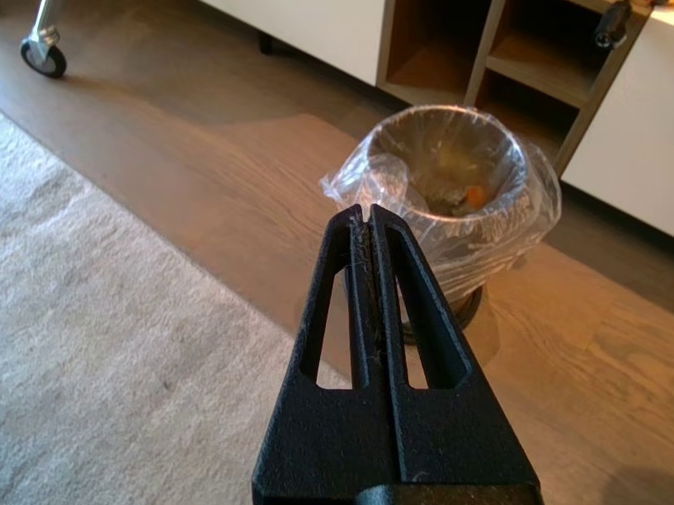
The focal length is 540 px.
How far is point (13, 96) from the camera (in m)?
1.220
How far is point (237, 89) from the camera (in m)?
1.236
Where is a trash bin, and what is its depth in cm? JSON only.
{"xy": [446, 188], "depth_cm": 82.0}
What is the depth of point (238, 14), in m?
1.189
